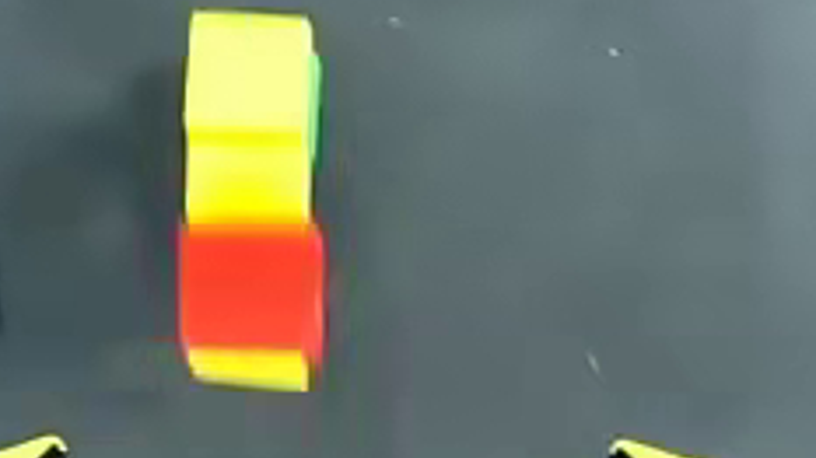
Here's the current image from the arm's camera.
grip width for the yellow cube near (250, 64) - 32 millimetres
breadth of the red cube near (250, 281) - 31 millimetres
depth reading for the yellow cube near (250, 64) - 182 millimetres
